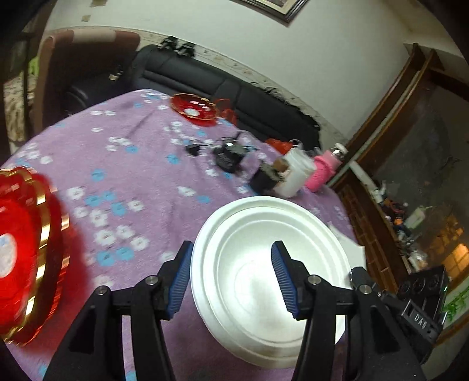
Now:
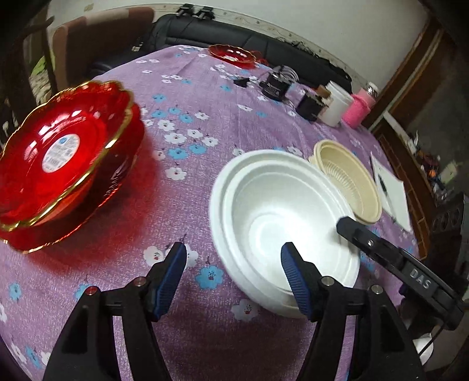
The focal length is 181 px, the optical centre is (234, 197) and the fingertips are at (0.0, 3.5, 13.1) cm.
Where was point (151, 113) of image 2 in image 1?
[85, 198]
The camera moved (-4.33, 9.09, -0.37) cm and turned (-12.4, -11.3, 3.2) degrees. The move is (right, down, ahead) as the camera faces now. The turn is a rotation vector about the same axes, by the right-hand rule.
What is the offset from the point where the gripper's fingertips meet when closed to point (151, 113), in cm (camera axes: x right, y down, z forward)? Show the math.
Same point in image 1: (85, 198)
Lens distortion: too large to triangulate
Depth ≈ 22.4 cm
Right of the camera ≈ -12.1 cm
Down from the camera ≈ -12.3 cm
From the fingertips = (right, down, depth) − fingertips = (-12.1, -12.3, 22.4) − (0.0, 3.5, 13.1) = (-12.1, -15.8, 9.3) cm
Between the fingers? no
